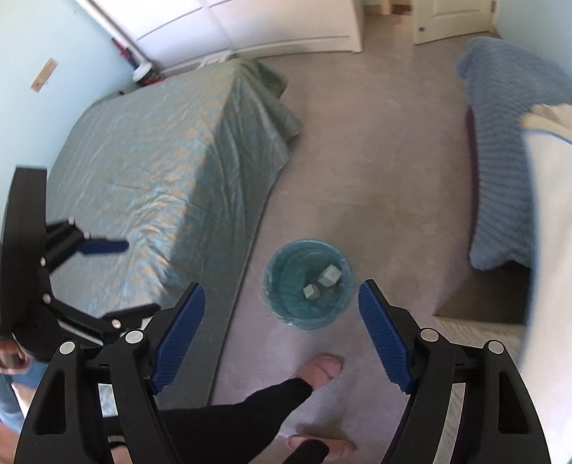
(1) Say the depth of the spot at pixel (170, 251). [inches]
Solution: roughly 23.7 inches
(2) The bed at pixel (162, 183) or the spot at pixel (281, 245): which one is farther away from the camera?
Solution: the spot at pixel (281, 245)
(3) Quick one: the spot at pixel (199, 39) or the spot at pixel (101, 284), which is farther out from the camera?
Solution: the spot at pixel (199, 39)
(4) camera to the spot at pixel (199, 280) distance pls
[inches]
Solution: roughly 28.2 inches
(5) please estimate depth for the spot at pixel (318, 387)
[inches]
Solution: roughly 29.3 inches
